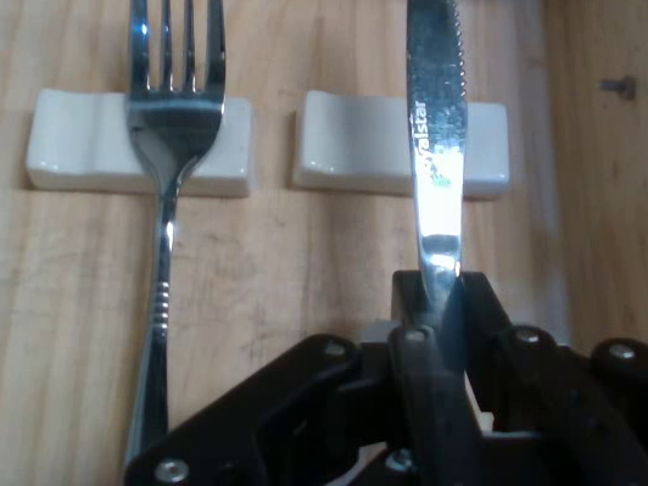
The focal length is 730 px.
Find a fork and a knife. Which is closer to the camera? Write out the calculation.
Fork: pixel (171, 145), depth ≈ 24.0 cm
Knife: pixel (433, 134), depth ≈ 17.8 cm
Comparison: 17.8 < 24.0
Answer: knife
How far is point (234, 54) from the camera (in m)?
0.282
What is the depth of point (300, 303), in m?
0.252
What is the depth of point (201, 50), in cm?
26.8
